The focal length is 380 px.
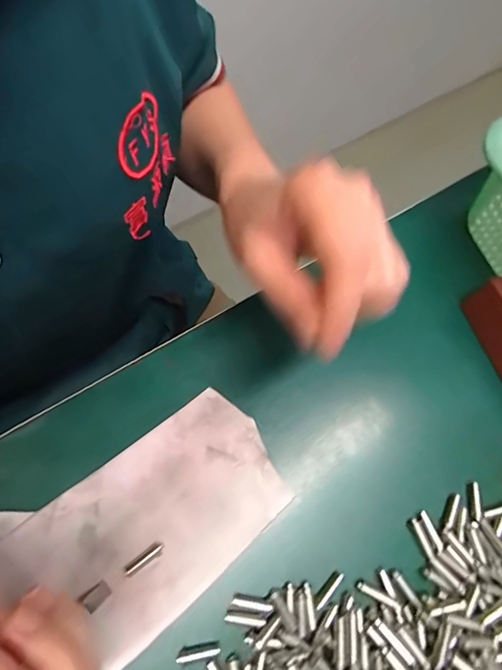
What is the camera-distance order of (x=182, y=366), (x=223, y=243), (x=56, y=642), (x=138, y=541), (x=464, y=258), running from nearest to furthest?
(x=56, y=642)
(x=138, y=541)
(x=182, y=366)
(x=464, y=258)
(x=223, y=243)

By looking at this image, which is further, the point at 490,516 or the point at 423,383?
the point at 423,383

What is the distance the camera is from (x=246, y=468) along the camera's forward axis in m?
0.226

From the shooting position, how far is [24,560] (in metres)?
0.200

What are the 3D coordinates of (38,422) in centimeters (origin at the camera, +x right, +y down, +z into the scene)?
(-13.3, 5.5, 23.7)

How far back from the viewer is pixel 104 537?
208 mm

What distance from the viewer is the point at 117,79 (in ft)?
0.536

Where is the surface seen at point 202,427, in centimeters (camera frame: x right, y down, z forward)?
(-3.0, 5.7, 23.5)

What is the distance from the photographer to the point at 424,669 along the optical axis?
0.183 meters

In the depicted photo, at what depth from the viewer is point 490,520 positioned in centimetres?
22.6

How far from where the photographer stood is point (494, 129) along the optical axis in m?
0.240

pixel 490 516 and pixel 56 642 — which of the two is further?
pixel 490 516

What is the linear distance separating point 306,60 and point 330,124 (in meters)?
0.121

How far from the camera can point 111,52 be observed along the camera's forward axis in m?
0.158

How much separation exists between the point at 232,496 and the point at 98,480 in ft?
0.258

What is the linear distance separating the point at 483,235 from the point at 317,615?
0.272 meters

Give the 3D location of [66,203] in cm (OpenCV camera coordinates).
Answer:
(-8.1, -5.8, 16.6)

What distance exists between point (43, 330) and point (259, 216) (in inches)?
5.41

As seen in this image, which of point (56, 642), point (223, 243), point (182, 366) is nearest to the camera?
point (56, 642)

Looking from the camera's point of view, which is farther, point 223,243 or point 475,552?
point 223,243

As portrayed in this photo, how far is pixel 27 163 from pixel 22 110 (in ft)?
0.060

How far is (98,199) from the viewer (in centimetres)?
17.5

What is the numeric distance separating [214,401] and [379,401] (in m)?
0.163
